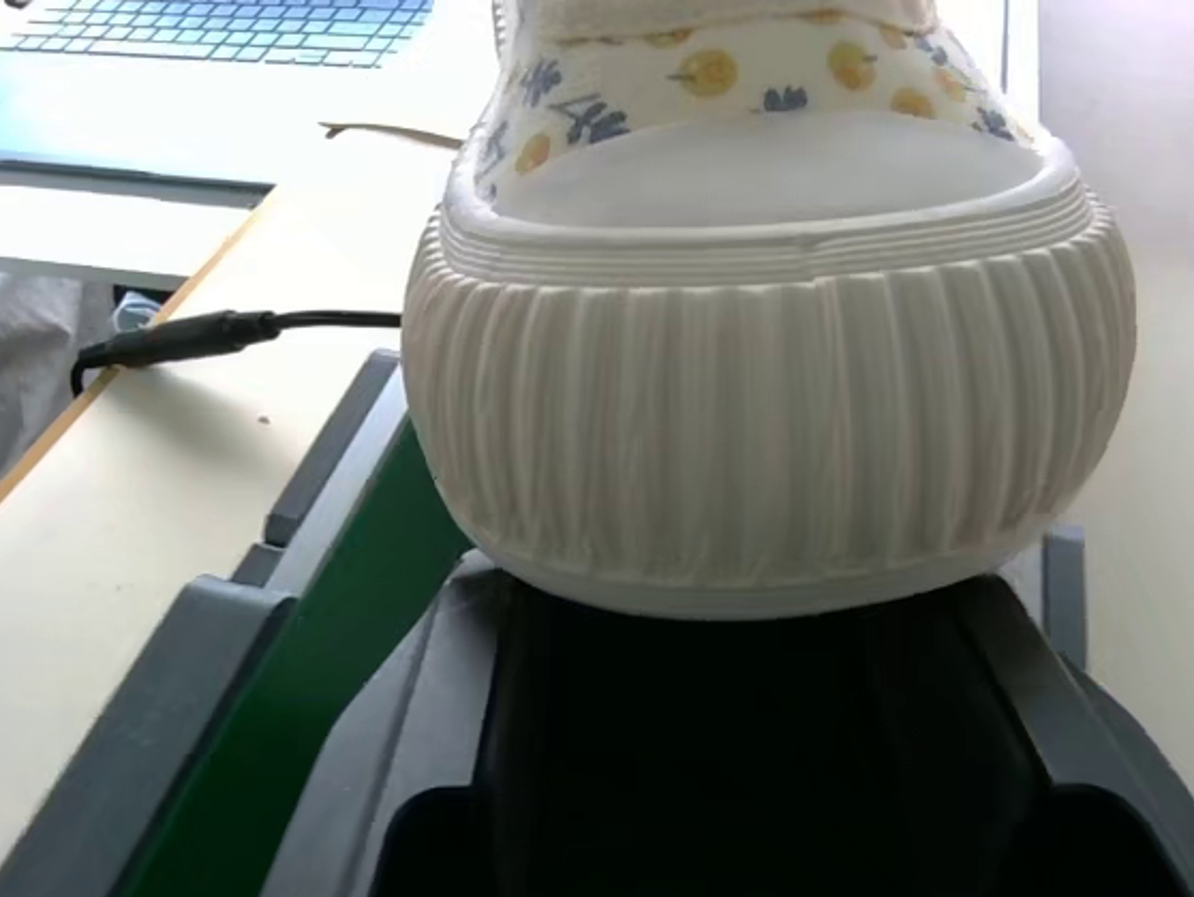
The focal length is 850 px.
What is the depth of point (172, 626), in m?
0.101
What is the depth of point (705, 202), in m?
0.065
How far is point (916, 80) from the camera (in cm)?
7.0
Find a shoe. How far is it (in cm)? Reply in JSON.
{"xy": [771, 322], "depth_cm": 5.9}
